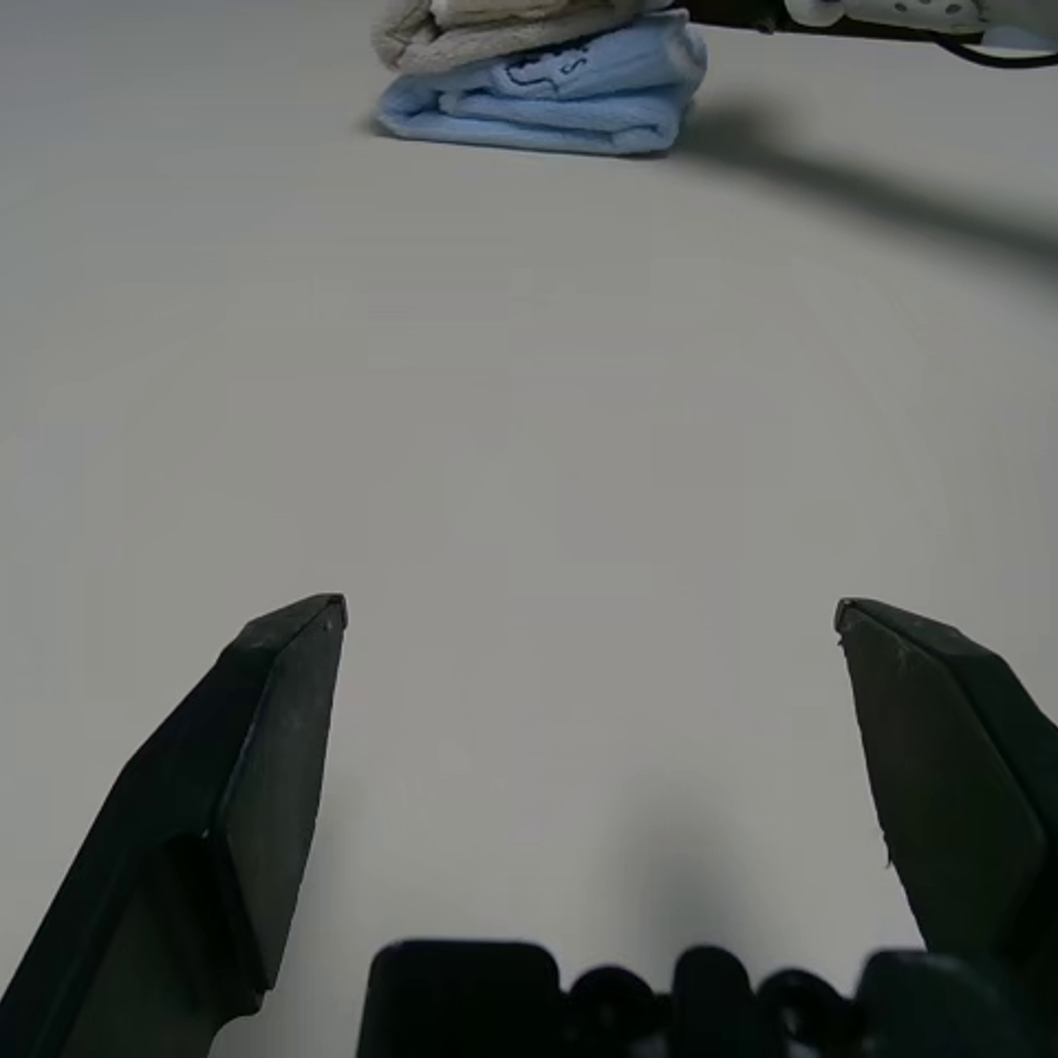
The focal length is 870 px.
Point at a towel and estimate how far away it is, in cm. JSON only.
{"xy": [609, 93], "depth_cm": 47.9}
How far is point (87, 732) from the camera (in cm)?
19.9
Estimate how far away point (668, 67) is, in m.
0.45
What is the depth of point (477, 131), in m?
0.51
